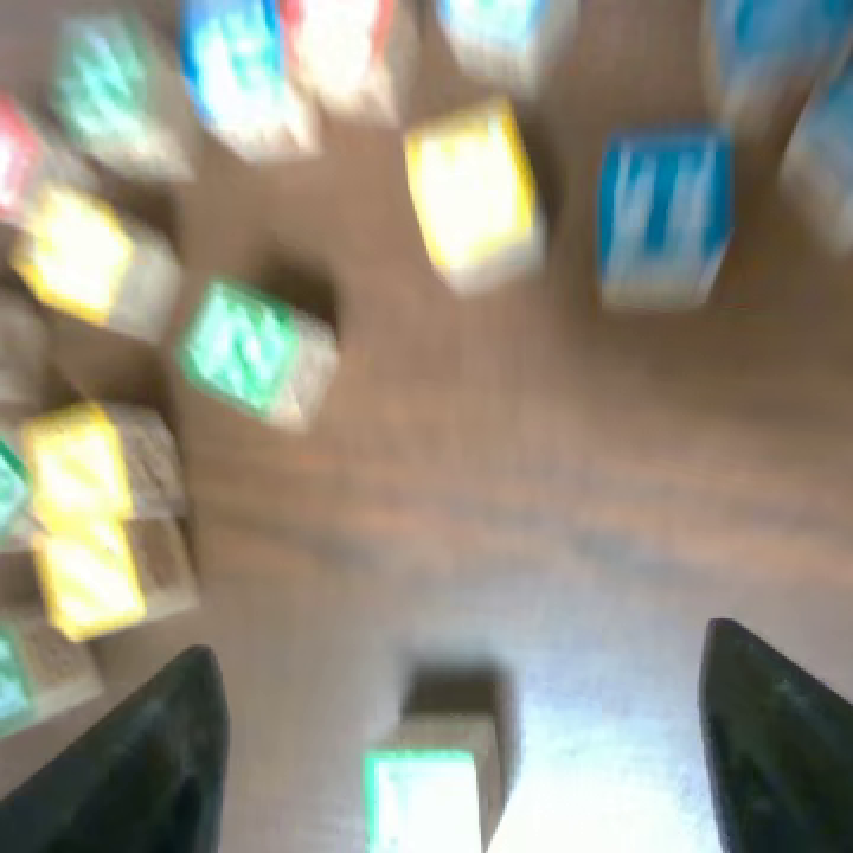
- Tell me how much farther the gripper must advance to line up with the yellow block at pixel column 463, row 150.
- Around 151 mm to go.
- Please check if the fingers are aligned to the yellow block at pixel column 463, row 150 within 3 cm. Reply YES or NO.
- NO
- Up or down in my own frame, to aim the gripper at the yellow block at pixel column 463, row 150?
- It's up.
